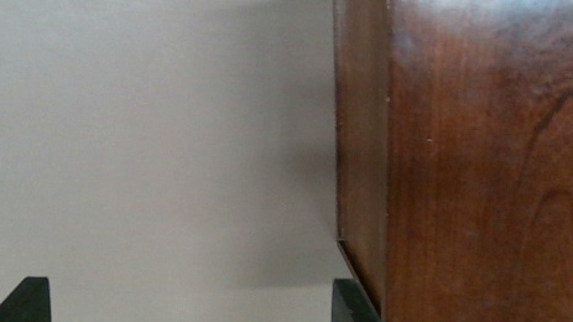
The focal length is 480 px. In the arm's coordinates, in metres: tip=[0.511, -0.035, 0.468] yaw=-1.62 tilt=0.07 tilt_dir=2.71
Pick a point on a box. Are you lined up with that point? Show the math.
Box: at (490, 143)
Where the gripper would land: (222, 115)
Gap right in the image ≈ 0.241 m
Gap up in the image ≈ 0.001 m
Image right, in the arm's axes = (cos(yaw), sin(yaw)) = (cos(-1.62), sin(-1.62)) = (-0.049, -0.999)
Image up, in the arm's axes = (-sin(yaw), cos(yaw)) = (0.999, -0.049)
Move = gap right × image right + gap up × image up = 0.241 × (-0.049, -0.999) + 0.001 × (0.999, -0.049) = (-0.011, -0.241) m
Goal = tip + move = (0.511, -0.035) + (-0.011, -0.241) = (0.500, -0.276) m
Distance to move = √((-0.011)² + (-0.241)²) = 0.241 m
Lined up (within 0.02 m)? 0.241 ≥ 0.02, so no
